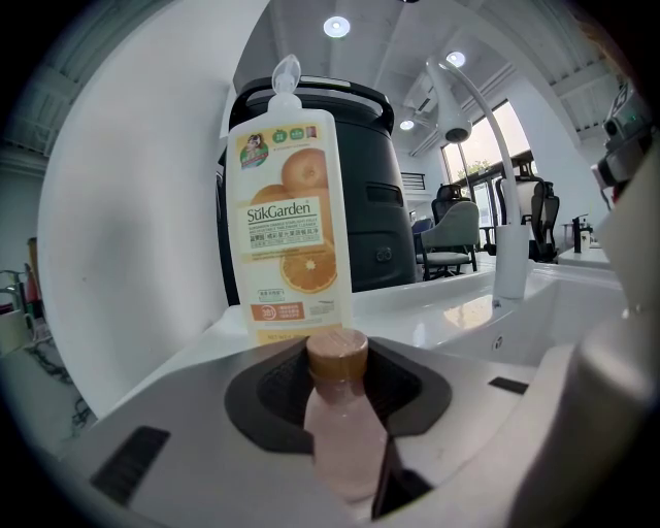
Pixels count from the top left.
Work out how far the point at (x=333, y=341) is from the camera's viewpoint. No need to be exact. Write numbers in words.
eighty-four millimetres
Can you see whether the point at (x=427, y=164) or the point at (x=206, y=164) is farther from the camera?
the point at (x=427, y=164)
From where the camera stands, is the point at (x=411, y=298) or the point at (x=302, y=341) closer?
the point at (x=302, y=341)
